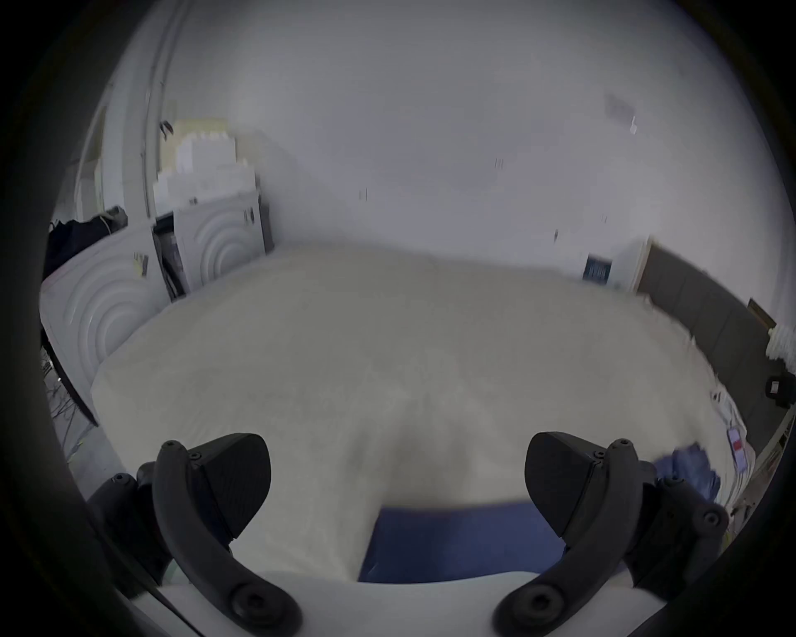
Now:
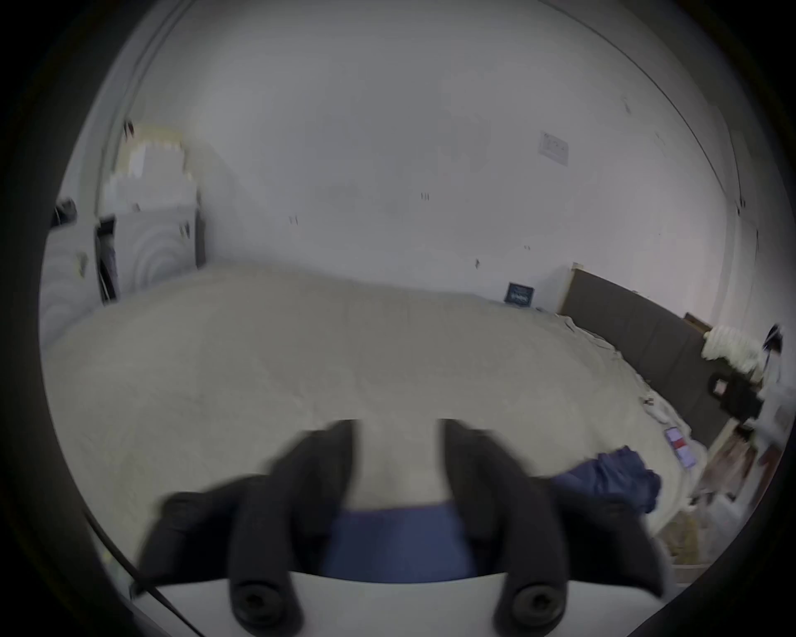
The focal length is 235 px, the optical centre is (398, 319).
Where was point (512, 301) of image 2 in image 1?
[590, 277]
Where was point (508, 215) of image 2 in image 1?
[584, 185]
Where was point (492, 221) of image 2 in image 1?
[569, 190]
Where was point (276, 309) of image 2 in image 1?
[362, 292]
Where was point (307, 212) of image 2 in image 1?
[377, 189]
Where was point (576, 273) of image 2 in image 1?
[652, 247]
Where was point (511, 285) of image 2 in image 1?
[590, 258]
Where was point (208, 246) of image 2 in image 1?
[275, 231]
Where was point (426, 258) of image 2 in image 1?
[504, 230]
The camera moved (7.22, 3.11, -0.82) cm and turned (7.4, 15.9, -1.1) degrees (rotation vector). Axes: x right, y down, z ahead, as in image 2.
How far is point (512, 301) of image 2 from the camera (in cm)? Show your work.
Same point in image 1: (590, 277)
Lens distortion: too large to triangulate
Estimated depth ≈ 125.6 cm
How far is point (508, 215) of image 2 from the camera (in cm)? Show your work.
Same point in image 1: (584, 185)
Lens distortion: too large to triangulate
Estimated depth ≈ 107.0 cm
